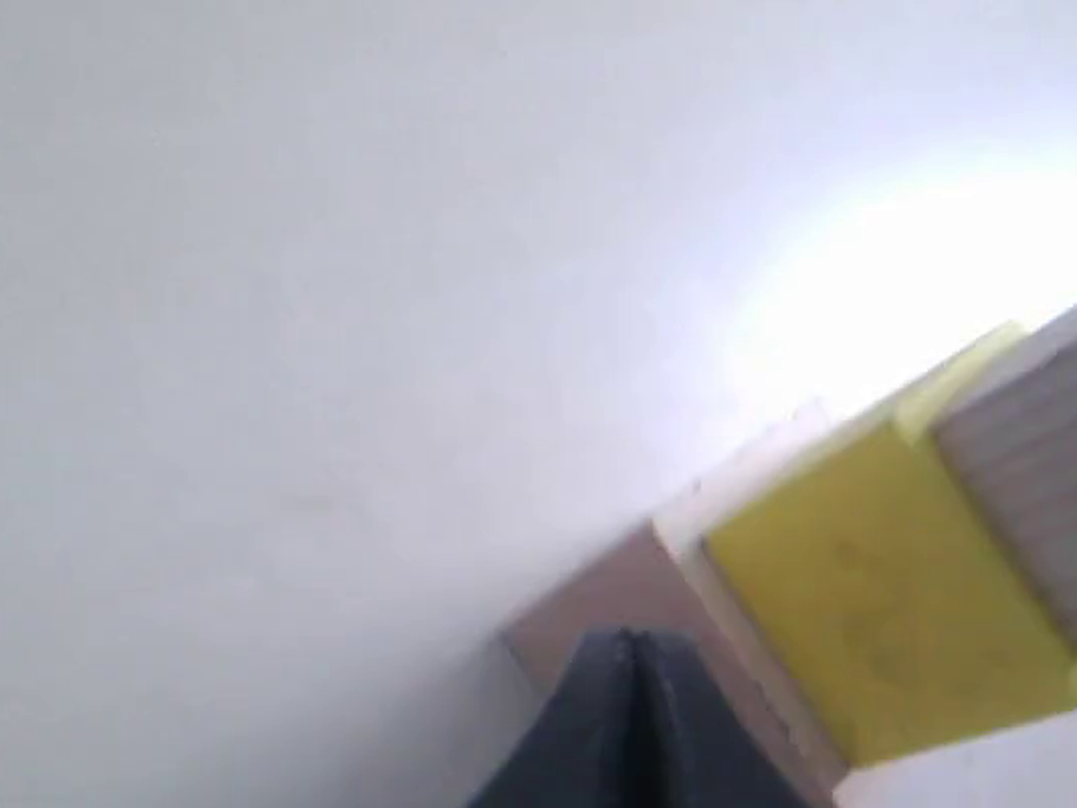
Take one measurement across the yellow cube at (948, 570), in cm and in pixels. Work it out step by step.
True size ≈ 6.1 cm
Edges: (855, 427), (1042, 715)
Apparent size = √((1042 - 855)² + (715 - 427)²) = 343 px
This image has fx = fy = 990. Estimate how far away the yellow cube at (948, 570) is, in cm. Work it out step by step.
Depth = focal length × true size / apparent size = 990 × 6.1 / 343 = 17.6 cm
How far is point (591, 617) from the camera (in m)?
0.242
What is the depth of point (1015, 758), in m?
0.360
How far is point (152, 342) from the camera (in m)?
0.252
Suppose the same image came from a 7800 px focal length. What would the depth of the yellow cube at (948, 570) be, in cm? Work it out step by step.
Depth = focal length × true size / apparent size = 7800 × 6.1 / 343 = 138.7 cm
